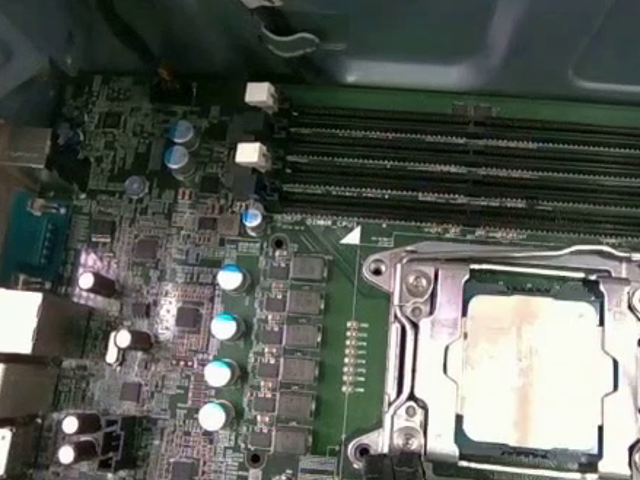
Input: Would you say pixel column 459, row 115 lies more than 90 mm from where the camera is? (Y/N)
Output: Y
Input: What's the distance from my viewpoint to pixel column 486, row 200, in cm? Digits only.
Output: 18.6
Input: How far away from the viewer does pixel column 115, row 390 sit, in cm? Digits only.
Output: 18.3
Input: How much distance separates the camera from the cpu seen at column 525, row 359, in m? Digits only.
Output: 0.166
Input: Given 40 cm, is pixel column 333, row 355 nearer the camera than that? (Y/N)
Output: Y
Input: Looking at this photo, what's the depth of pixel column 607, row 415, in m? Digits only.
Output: 0.161
